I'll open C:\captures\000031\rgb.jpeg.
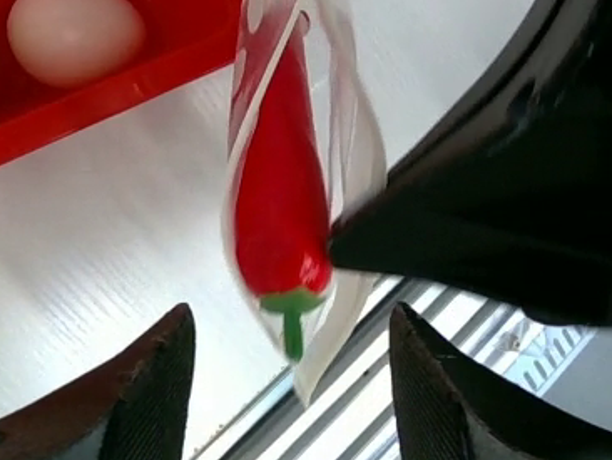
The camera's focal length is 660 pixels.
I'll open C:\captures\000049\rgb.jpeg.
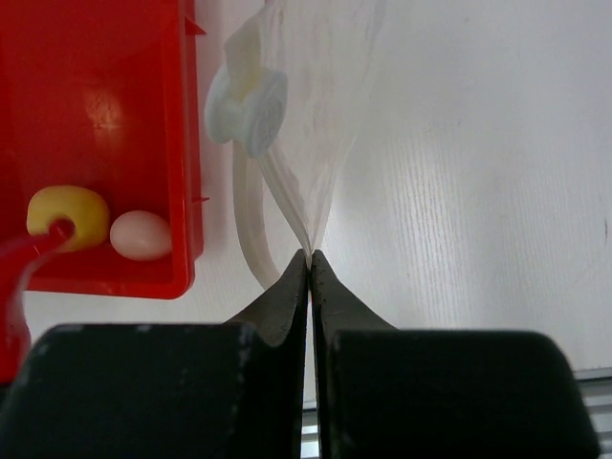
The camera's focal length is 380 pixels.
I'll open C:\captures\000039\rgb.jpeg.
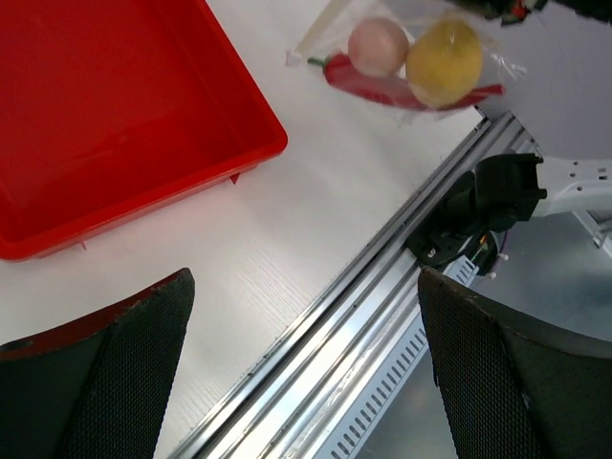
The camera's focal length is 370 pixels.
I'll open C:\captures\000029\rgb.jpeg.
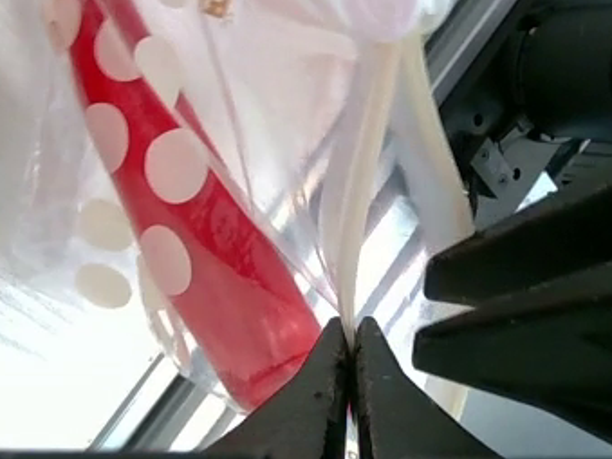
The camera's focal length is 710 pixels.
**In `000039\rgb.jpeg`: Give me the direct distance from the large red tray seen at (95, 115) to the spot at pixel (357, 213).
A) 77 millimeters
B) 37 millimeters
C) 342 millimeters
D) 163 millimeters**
C

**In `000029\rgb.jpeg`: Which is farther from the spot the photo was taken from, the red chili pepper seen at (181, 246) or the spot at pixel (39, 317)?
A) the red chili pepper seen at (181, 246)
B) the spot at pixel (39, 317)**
B

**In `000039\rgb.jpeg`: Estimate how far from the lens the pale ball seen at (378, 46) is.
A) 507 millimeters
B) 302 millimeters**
B

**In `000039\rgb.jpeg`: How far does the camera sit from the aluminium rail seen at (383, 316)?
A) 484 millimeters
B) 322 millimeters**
A

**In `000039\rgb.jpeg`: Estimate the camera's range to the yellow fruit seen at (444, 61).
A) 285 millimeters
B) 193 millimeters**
A

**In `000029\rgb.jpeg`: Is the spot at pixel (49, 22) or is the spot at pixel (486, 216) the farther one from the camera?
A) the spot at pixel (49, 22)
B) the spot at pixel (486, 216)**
B

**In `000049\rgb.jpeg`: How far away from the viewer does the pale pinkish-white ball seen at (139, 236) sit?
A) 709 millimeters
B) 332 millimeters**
B

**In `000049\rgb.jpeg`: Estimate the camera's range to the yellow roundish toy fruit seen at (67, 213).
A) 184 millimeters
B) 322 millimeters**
B

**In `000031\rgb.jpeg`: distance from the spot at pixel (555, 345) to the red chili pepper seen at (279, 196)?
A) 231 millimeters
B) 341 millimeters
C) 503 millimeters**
B

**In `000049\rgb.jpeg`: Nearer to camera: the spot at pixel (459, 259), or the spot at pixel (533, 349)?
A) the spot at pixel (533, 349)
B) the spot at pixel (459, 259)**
A

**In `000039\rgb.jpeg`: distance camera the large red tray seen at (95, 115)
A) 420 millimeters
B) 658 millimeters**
A

